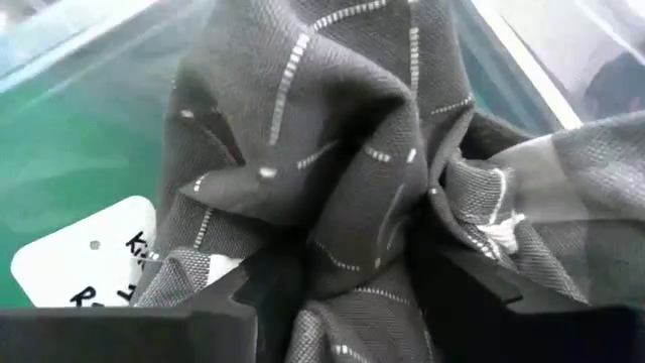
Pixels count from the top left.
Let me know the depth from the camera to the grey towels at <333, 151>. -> 0.084 metres
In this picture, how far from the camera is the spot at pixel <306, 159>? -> 0.080 metres
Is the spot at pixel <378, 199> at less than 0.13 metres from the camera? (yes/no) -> yes
